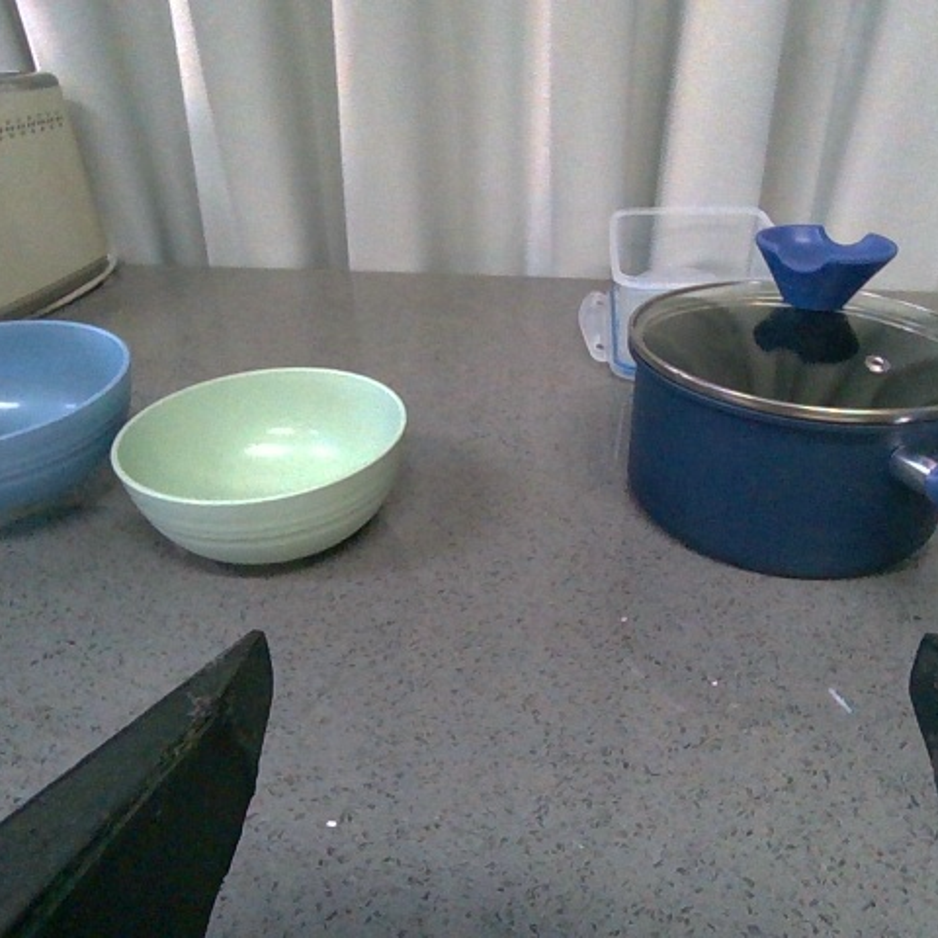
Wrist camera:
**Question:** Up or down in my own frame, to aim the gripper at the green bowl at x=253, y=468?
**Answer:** down

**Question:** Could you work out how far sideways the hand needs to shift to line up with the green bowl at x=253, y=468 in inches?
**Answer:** left 6.0 in

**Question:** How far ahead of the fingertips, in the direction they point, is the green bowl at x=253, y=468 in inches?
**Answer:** ~11.6 in

